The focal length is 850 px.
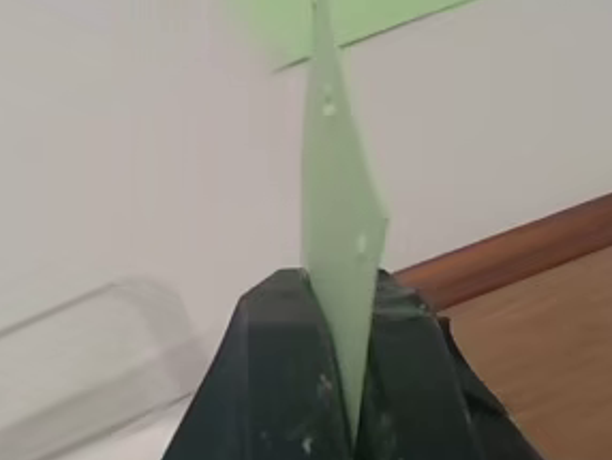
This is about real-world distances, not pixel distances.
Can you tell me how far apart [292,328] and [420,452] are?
0.017 m

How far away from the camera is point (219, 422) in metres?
0.067

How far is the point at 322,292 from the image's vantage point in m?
0.082

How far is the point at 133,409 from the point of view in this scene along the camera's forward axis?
262 millimetres

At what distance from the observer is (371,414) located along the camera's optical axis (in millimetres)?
67

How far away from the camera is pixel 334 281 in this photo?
8.0 centimetres

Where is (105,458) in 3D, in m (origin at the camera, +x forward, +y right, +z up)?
(0.253, -0.061, -0.070)

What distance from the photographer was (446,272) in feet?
0.894

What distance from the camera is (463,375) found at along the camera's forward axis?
7.2 centimetres

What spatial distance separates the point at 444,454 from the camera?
0.208 ft

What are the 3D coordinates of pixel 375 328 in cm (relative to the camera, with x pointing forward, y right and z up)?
(7.4, 0.6, -0.9)

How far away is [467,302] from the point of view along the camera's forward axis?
0.861ft

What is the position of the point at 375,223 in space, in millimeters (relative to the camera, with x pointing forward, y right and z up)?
(73, 6, 1)
